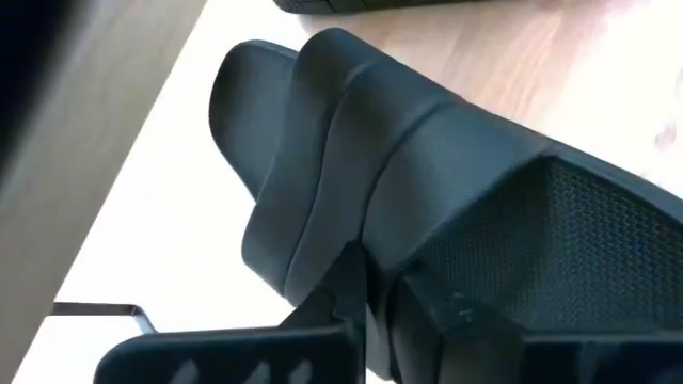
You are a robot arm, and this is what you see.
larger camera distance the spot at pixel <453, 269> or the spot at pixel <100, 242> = the spot at pixel <100, 242>
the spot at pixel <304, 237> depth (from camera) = 0.126 m
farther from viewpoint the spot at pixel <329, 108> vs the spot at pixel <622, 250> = the spot at pixel <329, 108>
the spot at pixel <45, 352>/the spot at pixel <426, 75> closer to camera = the spot at pixel <426, 75>
